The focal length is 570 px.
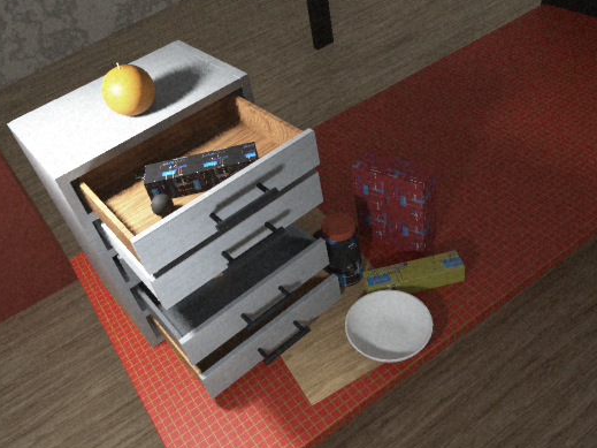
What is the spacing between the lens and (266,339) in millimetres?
1018

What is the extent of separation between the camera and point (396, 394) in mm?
1717

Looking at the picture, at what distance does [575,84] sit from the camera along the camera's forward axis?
153.0 cm

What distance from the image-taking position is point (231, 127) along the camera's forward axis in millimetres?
1000

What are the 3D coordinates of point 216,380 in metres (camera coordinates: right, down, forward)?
(-0.141, 0.270, 0.980)

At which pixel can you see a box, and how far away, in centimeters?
(197, 171), 85.2 centimeters

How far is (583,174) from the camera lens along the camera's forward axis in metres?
1.278

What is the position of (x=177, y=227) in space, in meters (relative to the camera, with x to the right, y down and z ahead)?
(-0.162, 0.005, 0.758)

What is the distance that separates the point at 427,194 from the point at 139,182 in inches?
20.93

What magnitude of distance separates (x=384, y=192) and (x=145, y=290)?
0.505 metres

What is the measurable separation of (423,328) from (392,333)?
58mm

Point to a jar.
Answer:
(343, 248)

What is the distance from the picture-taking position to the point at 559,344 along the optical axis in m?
1.749

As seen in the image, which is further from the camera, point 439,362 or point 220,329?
point 439,362

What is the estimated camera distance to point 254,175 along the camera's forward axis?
2.641 feet

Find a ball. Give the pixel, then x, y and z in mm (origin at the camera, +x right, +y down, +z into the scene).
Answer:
[162, 205], at (-200, -27, 827)

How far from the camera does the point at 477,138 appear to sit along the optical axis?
1432 mm

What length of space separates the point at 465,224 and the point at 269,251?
1.422 feet

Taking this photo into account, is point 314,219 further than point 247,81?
Yes

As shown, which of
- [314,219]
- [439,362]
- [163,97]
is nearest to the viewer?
[163,97]
